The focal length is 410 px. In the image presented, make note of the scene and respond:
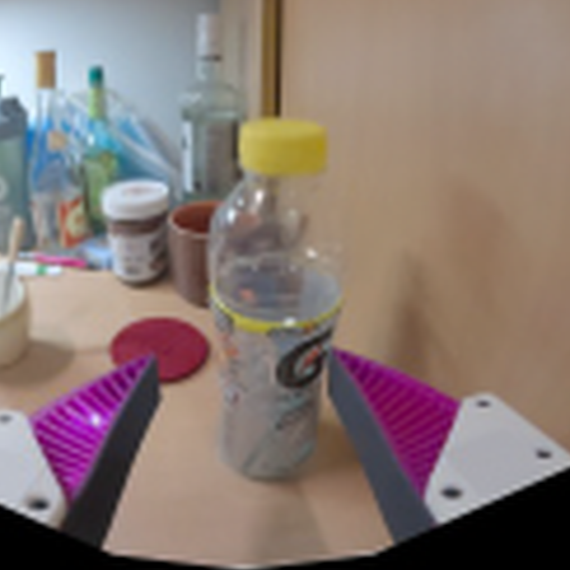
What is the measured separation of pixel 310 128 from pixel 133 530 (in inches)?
10.59

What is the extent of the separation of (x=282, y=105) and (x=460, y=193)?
293mm

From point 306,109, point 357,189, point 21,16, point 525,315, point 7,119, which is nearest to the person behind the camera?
point 525,315

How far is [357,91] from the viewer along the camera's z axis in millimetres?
263

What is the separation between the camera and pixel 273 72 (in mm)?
410

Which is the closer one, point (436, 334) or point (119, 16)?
point (436, 334)

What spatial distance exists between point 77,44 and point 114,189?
404mm

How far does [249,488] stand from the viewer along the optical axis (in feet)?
0.88

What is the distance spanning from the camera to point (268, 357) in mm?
206

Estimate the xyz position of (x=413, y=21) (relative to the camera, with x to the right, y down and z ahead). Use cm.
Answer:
(7.6, -14.1, 18.4)

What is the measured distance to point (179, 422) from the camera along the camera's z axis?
314 mm

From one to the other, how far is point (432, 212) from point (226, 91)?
1.211ft

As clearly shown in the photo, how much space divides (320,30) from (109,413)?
0.32 m

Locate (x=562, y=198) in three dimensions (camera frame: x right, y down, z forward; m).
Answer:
(0.107, -0.026, 0.126)

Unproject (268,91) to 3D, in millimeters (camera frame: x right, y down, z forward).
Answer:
(-16, -215, 420)

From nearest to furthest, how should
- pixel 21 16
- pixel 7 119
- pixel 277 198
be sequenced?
pixel 277 198, pixel 7 119, pixel 21 16

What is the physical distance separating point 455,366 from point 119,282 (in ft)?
1.34

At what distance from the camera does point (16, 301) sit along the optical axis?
33.9 centimetres

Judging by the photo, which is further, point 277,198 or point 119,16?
point 119,16

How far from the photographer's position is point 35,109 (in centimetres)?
63.1

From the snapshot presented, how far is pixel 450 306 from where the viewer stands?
20.6 cm

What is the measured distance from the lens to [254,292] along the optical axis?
7.40 inches

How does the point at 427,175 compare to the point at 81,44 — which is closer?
the point at 427,175
